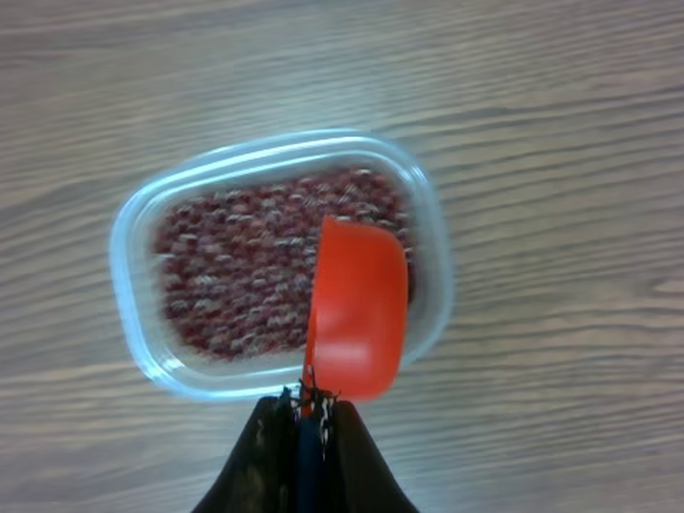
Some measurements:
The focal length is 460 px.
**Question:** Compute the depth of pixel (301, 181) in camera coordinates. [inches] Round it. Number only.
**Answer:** 10

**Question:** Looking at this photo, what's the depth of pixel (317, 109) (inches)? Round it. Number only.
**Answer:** 11

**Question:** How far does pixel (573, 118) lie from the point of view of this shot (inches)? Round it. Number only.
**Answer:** 11

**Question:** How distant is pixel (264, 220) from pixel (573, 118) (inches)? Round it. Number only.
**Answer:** 8

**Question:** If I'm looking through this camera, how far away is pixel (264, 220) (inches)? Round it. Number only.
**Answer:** 10

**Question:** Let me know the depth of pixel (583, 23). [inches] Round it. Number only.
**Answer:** 11

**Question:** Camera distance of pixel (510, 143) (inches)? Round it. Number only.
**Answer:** 11

